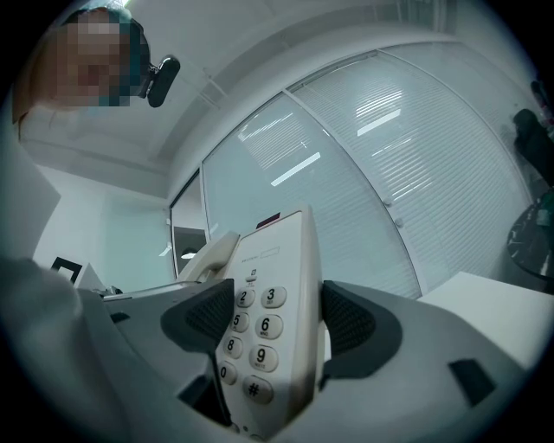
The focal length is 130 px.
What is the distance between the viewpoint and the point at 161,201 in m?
1.416

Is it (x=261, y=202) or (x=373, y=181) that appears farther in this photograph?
(x=261, y=202)

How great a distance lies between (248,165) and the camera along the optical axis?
2.778 ft

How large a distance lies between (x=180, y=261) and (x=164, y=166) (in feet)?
5.437

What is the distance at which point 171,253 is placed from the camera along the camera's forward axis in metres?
1.273

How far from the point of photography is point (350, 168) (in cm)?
53.4

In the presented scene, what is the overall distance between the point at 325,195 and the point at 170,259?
1.710 meters

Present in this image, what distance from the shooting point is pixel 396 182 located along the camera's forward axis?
16.68 inches

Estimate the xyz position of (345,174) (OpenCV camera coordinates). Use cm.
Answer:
(31.3, -20.5, 54.1)

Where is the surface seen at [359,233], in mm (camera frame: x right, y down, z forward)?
(340, 59, 485)

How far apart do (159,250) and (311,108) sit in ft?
6.452

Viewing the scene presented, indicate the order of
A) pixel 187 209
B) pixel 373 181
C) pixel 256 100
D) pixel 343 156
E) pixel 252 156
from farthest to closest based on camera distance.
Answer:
pixel 187 209, pixel 256 100, pixel 252 156, pixel 343 156, pixel 373 181

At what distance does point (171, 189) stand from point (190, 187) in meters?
0.469

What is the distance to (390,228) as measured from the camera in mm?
424

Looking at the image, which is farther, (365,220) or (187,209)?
(187,209)

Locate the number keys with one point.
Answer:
(259, 325)

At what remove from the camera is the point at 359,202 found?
1.639 feet

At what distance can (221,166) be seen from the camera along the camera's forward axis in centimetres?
100.7
